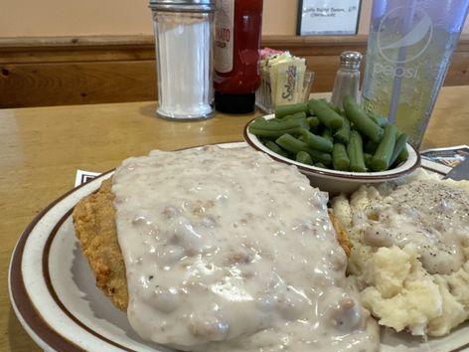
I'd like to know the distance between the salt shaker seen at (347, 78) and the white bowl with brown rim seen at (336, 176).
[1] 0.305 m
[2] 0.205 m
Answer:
[2] 0.205 m
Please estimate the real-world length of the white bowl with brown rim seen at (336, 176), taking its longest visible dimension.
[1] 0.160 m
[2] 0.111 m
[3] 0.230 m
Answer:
[2] 0.111 m
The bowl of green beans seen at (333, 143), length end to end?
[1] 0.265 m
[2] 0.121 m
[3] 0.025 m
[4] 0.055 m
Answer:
[2] 0.121 m
